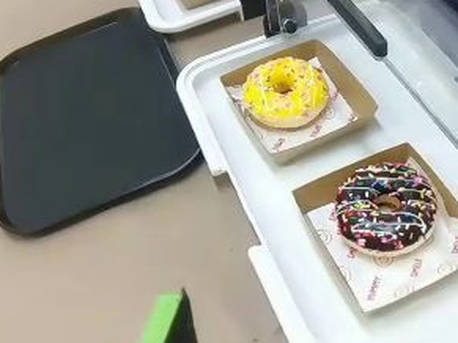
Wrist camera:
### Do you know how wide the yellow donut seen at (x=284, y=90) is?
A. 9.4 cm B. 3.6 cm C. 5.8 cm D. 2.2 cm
A.

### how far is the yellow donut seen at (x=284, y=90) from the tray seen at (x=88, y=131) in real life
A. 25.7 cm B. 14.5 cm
A.

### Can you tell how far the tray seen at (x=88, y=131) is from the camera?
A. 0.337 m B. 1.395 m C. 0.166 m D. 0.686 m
D.

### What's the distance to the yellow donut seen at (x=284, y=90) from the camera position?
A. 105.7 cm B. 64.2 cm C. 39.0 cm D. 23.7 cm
B.

